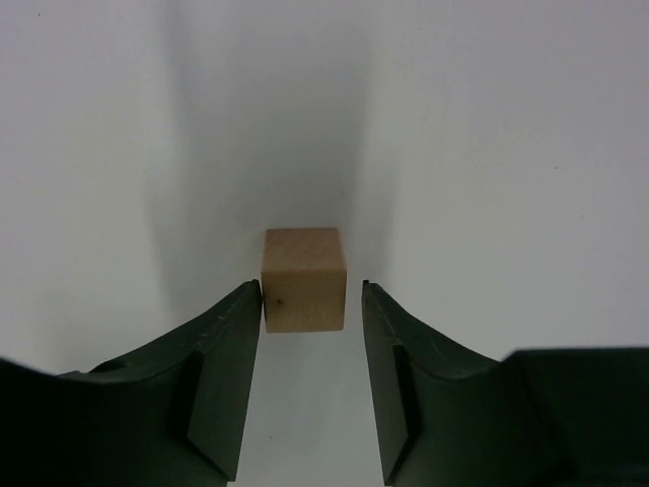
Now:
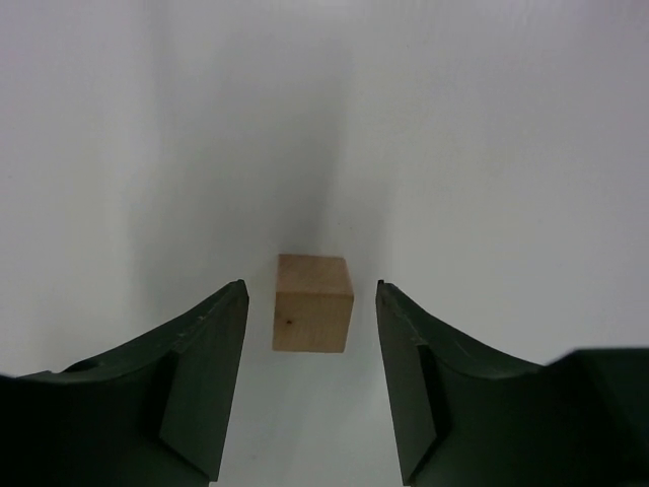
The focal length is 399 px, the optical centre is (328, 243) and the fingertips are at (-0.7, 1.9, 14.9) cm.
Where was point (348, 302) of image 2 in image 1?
[341, 277]
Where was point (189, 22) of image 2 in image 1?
out of view
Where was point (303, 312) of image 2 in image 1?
[293, 291]
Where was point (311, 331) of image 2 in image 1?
[305, 310]
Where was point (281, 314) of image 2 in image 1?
[269, 294]
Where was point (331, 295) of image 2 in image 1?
[321, 271]
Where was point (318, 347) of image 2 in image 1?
[314, 326]
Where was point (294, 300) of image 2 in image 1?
[282, 279]
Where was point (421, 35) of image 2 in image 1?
out of view
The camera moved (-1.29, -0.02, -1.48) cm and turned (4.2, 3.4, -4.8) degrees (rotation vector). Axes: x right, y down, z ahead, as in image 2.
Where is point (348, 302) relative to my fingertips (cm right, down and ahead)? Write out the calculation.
Match in image 1: (341, 277)
Lens distortion: small
Without the rotation = (341, 277) rotated by (-4.2, -3.4, 4.8) degrees = (313, 307)
Disparity in x = 313 - 348 = -35 px
Pixels from centre = 313 - 328 = -15 px
Depth = (focal length * move right - pixels from centre * move ahead) / disparity = (399 * (-1.29) - (-15) * (-1.48)) / (-35) = (-514.71 - 22.2) / (-35) = -536.91 / (-35) = 15.3 cm
Right of the camera = (x - centre x) * depth / focal length = (348 - 328) * 15.3 / 399 = 0.8 cm
Down from the camera = (y - centre y) * depth / focal length = (302 - 243) * 15.3 / 399 = 2.3 cm
Offset = (right, down, depth) - fingertips = (0.8, 2.3, 15.3) - (-0.7, 1.9, 14.9) = (1.5, 0.4, 0.4) cm
Between the fingers? yes
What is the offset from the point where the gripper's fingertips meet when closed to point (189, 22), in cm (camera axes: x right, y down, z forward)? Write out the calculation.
Match in image 1: out of view, so can't triangulate
Depth by eye: about 13.1 cm
Right of the camera = (x - centre x) * depth / focal length = (189 - 328) * 13.1 / 399 = -4.6 cm
Down from the camera = (y - centre y) * depth / focal length = (22 - 243) * 13.1 / 399 = -7.3 cm
Offset = (right, down, depth) - fingertips = (-4.6, -7.3, 13.1) - (-0.7, 1.9, 14.9) = (-3.9, -9.2, -1.8) cm
Between the fingers? no
